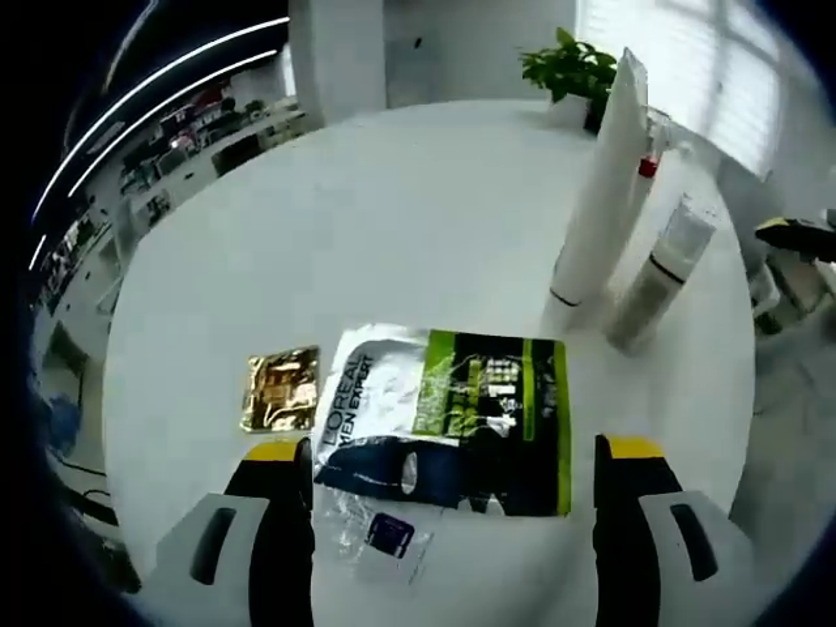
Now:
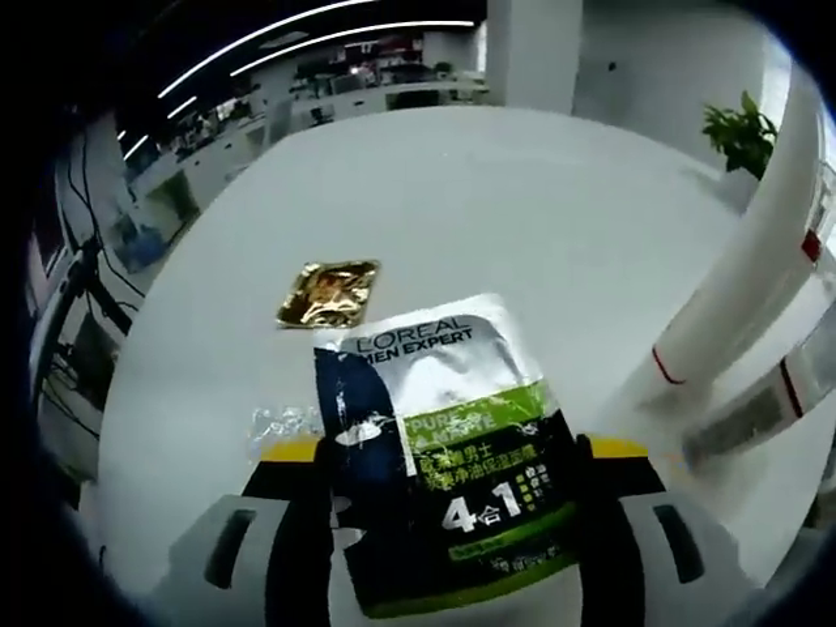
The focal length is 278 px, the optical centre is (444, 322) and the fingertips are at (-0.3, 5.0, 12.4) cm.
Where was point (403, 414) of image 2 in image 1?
[407, 431]
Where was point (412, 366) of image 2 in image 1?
[370, 409]
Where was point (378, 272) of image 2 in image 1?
[318, 358]
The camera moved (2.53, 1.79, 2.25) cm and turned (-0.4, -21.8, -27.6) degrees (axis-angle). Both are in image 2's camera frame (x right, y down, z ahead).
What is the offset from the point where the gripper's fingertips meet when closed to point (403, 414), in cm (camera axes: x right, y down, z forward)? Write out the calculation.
Match in image 1: (407, 431)
Lens distortion: too large to triangulate
Depth ≈ 12.8 cm
Right of the camera ≈ -2.0 cm
Down from the camera ≈ 4.4 cm
From the fingertips = (right, down, depth) − fingertips = (-2.0, 4.4, 12.8) − (-0.3, 5.0, 12.4) = (-1.7, -0.6, 0.4) cm
Is that point where the fingertips would close? yes
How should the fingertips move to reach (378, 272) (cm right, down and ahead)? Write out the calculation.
Match in image 1: (318, 358)
Lens distortion: too large to triangulate
Depth ≈ 19.6 cm
Right of the camera ≈ -4.9 cm
Down from the camera ≈ -3.6 cm
From the fingertips = (right, down, depth) − fingertips = (-4.9, -3.6, 19.6) − (-0.3, 5.0, 12.4) = (-4.6, -8.6, 7.2) cm
Is that point where the fingertips would close? no
